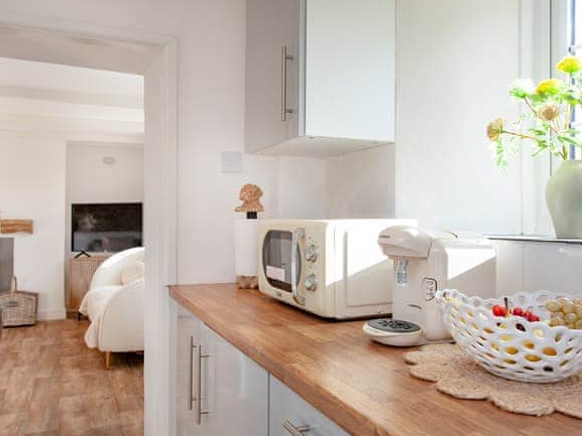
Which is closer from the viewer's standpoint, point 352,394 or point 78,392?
point 352,394

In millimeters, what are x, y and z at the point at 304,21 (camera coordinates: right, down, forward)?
(43, -653, 1633)

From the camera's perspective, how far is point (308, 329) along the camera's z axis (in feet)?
4.31

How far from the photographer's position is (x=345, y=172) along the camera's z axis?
6.92ft

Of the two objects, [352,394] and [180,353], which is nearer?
[352,394]

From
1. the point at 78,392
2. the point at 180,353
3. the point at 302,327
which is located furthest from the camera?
the point at 78,392

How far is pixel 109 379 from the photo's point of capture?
12.0ft

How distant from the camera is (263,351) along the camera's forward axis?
1.07 meters

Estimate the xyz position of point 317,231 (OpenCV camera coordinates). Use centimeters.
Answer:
(8, 4, 145)

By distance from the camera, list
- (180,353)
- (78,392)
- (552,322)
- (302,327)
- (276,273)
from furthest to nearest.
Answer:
1. (78,392)
2. (180,353)
3. (276,273)
4. (302,327)
5. (552,322)

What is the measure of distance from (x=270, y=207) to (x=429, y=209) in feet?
2.30

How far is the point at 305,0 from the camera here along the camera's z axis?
64.2 inches

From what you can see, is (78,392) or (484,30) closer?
(484,30)

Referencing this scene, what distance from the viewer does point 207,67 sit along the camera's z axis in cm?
207

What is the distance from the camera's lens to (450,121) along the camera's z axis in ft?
6.12

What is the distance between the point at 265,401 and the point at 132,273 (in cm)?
403

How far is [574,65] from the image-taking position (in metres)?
1.41

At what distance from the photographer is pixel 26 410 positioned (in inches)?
120

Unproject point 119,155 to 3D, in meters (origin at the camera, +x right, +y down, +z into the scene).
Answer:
(-2.40, -0.88, 6.85)

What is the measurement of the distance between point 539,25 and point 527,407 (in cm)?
167

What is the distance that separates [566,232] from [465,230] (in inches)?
17.9

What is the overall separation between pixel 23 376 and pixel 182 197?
265 cm

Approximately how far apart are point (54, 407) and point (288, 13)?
9.17 ft
